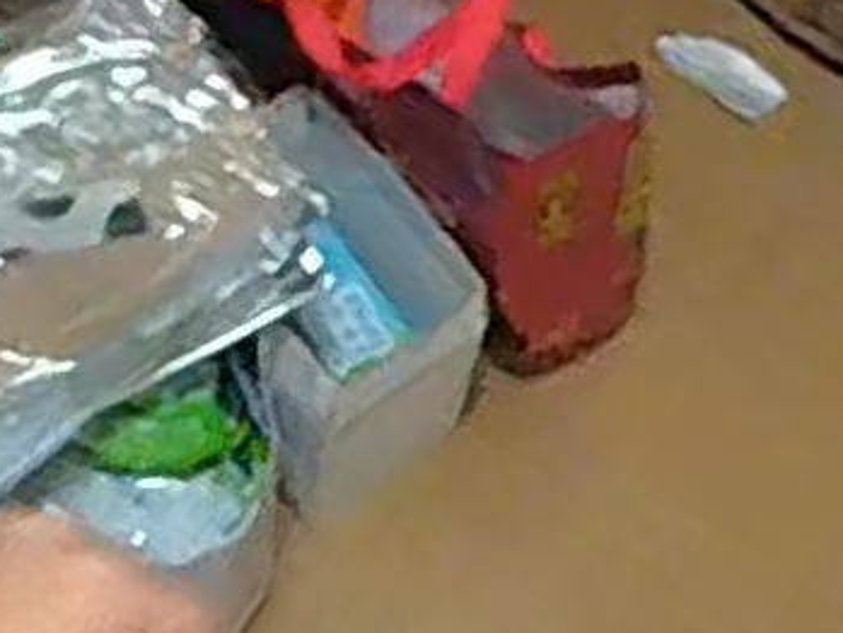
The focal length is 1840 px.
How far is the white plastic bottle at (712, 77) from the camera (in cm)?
176.2
